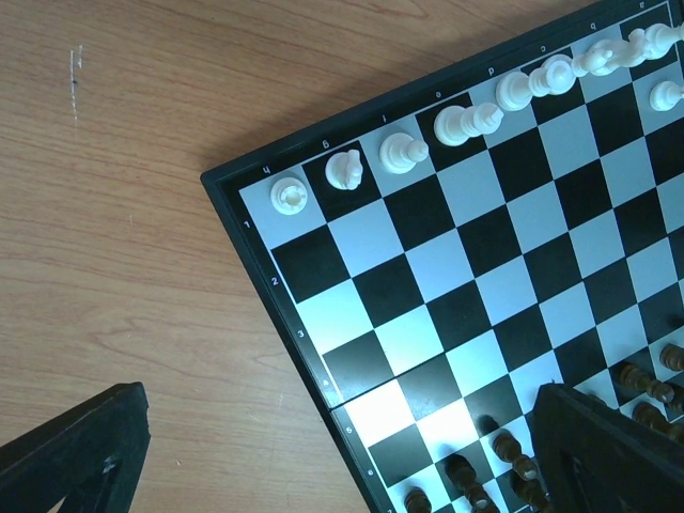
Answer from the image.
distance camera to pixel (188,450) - 236mm.
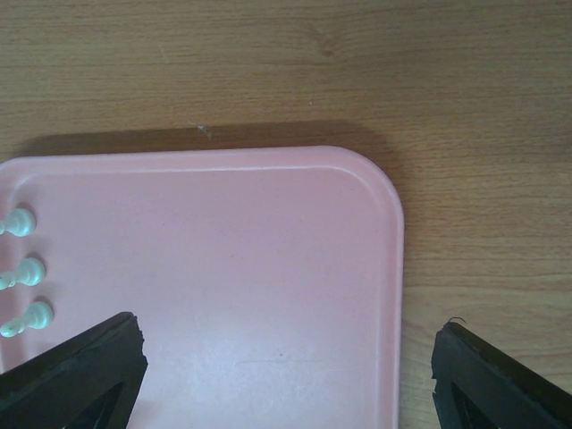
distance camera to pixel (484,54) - 145mm.
